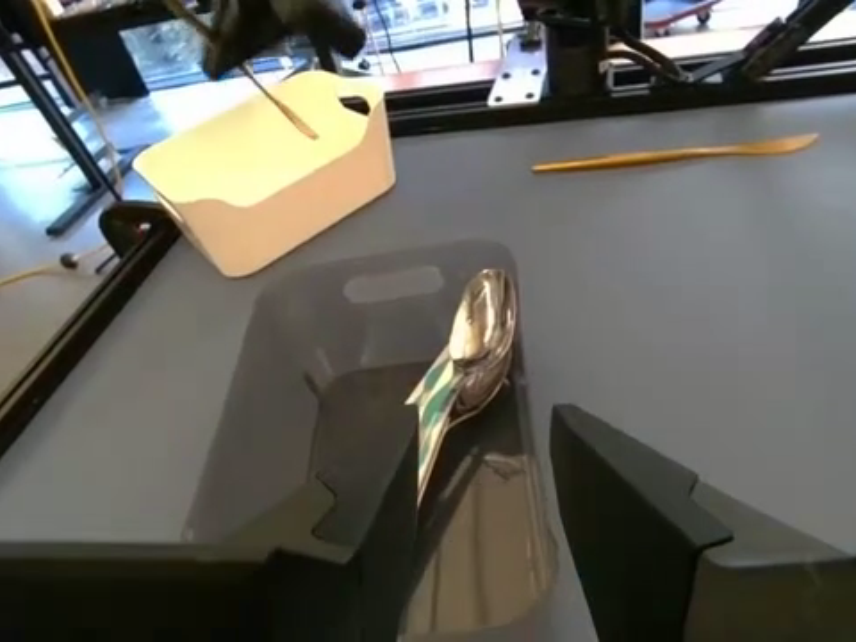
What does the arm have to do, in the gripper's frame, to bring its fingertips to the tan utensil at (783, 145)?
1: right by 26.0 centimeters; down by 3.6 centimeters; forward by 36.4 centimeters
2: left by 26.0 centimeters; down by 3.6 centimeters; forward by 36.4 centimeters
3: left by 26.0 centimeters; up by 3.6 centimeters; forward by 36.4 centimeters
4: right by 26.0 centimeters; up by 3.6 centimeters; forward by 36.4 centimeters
4
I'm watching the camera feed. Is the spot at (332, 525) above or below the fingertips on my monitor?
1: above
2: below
2
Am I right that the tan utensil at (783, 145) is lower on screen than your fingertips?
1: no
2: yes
1
